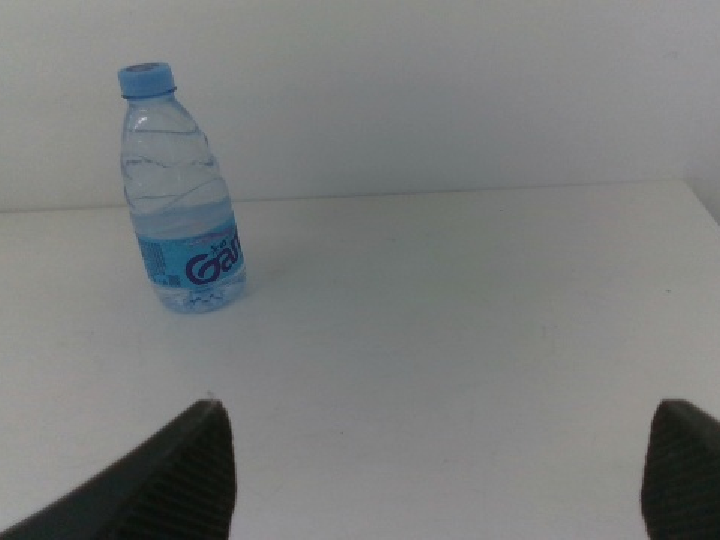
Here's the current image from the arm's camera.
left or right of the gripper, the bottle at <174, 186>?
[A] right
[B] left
B
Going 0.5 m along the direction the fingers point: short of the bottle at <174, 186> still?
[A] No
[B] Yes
A
